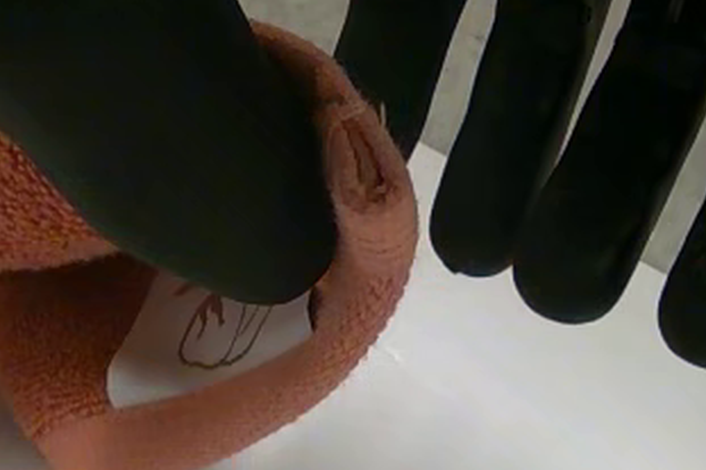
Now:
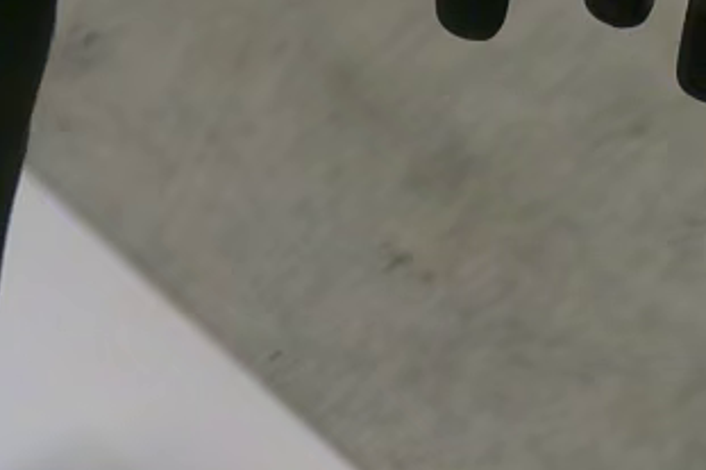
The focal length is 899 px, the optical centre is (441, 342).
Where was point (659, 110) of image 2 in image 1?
hidden
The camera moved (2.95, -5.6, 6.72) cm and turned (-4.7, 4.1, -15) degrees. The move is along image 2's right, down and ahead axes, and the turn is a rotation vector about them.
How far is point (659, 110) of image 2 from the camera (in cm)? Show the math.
In image 1: hidden, so can't triangulate
Estimated depth ≈ 54.1 cm
